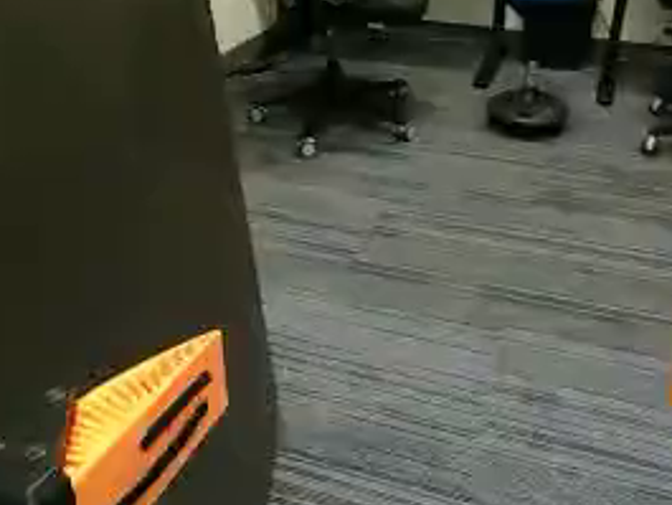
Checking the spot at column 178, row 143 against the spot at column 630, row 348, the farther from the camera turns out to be the spot at column 630, row 348.
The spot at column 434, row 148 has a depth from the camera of 7 ft.
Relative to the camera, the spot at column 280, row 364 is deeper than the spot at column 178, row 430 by 4 ft.
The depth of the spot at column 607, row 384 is 4 ft.
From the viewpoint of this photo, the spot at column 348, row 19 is 6 ft away.
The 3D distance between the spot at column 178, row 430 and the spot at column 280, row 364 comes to 4 ft.
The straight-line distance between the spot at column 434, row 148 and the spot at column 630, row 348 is 4 ft.
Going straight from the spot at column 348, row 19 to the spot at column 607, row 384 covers 5 ft.
